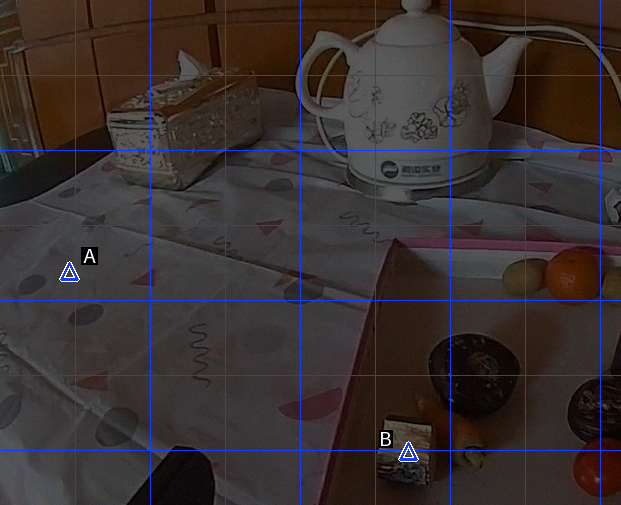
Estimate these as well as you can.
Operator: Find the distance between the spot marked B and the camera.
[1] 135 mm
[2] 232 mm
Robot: 2
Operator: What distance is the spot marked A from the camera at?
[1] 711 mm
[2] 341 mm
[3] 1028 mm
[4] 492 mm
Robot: 4
